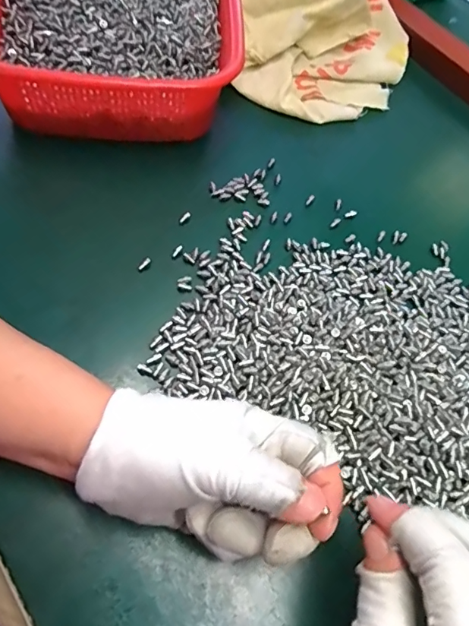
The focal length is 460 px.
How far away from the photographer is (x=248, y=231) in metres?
0.359

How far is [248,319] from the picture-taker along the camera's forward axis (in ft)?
1.039

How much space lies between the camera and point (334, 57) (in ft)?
1.548

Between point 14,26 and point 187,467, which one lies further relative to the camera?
point 14,26

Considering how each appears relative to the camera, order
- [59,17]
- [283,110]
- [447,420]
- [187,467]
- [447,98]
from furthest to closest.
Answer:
[447,98] > [283,110] > [59,17] > [447,420] > [187,467]

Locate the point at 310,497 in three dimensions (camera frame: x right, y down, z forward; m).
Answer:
(0.034, 0.080, 0.204)

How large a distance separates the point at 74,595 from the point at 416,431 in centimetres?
20.6

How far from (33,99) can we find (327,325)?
267 mm

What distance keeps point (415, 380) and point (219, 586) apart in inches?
6.68

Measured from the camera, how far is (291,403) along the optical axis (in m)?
0.291

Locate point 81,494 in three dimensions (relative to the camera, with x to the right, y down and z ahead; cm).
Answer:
(-7.0, 8.3, 21.9)

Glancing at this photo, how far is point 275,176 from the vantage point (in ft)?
1.279

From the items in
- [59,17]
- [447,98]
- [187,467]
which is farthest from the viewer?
[447,98]

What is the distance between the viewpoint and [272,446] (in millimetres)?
226

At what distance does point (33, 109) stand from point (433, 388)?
0.351 meters

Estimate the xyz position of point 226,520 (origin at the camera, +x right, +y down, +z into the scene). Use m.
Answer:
(-0.003, 0.092, 0.211)

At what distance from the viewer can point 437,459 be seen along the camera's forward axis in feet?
0.911

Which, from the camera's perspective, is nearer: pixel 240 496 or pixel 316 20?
pixel 240 496

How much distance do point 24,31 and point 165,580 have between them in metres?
0.406

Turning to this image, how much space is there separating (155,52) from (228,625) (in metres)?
0.397

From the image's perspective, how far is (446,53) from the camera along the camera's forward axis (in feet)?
1.540

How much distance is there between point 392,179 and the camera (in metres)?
0.404

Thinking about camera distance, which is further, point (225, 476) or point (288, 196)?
point (288, 196)
